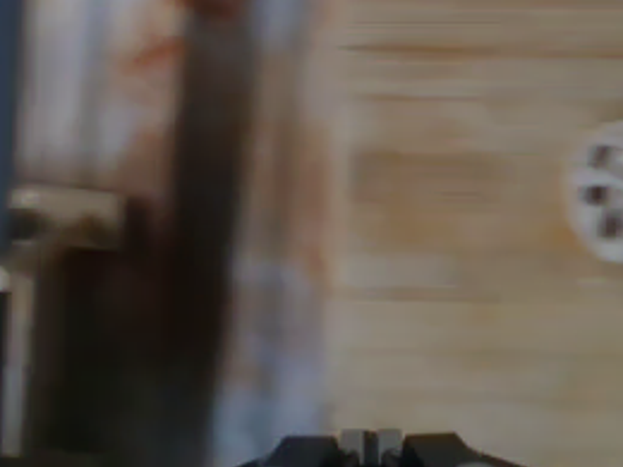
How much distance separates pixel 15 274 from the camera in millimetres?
375

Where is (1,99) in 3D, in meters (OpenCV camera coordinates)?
(-0.103, -0.045, 0.367)

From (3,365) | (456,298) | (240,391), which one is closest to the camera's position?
(3,365)

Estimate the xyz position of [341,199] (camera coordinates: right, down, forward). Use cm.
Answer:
(1.2, -1.3, 42.7)

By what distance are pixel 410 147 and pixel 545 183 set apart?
0.05 meters

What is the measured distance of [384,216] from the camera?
42.6cm

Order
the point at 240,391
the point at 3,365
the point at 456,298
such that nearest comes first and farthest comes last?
the point at 3,365
the point at 456,298
the point at 240,391

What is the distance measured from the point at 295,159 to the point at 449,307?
8.6 centimetres

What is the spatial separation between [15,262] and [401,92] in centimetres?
15.3

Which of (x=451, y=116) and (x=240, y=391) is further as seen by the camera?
(x=240, y=391)

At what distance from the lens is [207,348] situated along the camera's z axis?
464 millimetres

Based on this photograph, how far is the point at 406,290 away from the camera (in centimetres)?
43.2

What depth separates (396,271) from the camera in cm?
43.0

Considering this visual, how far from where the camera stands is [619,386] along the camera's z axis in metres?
0.43

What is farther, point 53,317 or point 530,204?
point 53,317

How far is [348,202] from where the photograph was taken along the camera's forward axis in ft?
1.40

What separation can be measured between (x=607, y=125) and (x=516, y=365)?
10.4cm

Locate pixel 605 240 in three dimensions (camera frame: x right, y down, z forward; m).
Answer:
(0.109, 0.003, 0.398)

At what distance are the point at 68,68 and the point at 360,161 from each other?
0.411 feet

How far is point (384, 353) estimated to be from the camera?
1.439ft

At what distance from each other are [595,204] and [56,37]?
223mm

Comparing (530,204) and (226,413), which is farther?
(226,413)

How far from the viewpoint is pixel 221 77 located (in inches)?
17.21
